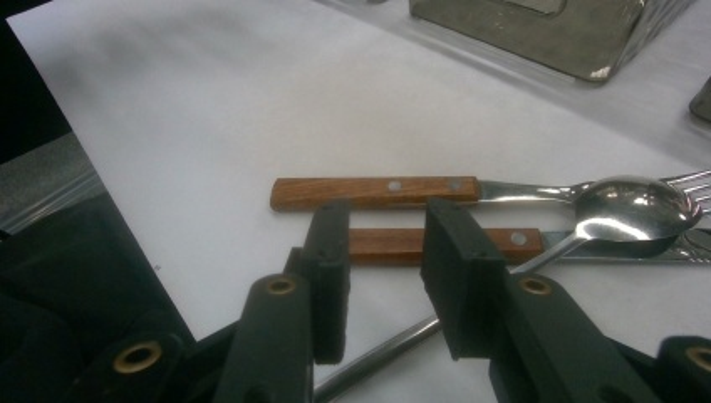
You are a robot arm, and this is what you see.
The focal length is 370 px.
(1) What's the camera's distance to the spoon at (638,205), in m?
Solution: 0.151 m
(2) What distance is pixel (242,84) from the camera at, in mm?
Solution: 257 mm
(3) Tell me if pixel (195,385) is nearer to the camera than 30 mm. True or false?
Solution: false
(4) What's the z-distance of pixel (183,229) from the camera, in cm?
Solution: 18.8 cm
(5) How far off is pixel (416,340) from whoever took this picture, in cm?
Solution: 14.0 cm
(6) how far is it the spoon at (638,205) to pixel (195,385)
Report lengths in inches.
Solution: 6.8 in
